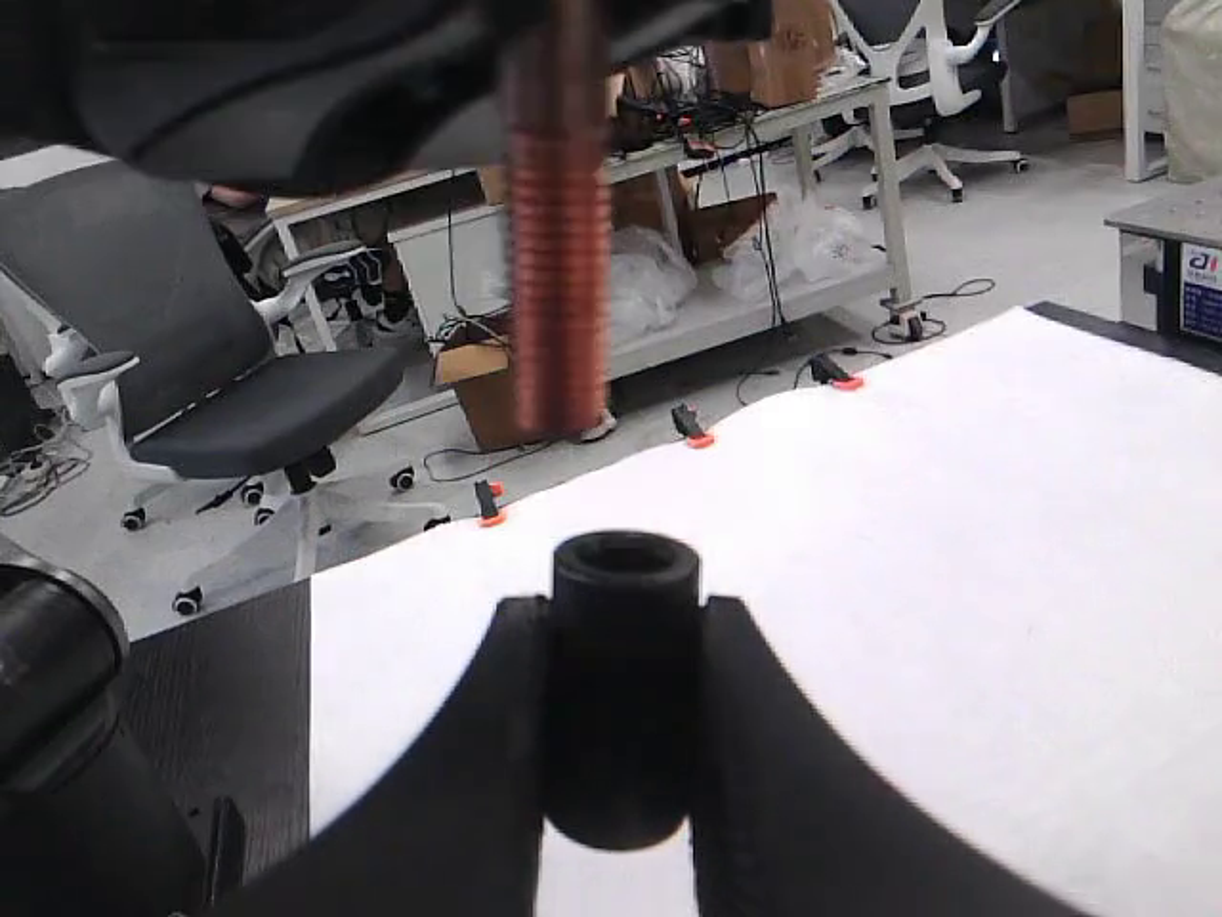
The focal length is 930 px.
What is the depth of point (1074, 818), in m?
0.36
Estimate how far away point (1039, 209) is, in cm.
353.9
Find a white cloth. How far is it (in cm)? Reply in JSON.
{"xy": [969, 545], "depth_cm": 52.4}
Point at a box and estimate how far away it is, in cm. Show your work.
Position in the image: (472, 363)
Edges: (463, 332), (496, 449)
Apparent span = √((496 − 463)² + (449 − 332)²) = 122 px
Real span ≈ 36.6 cm
Distance from the camera = focal length × real span / apparent span = 930 × 36.6 / 122 = 279.0 cm
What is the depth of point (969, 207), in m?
3.77
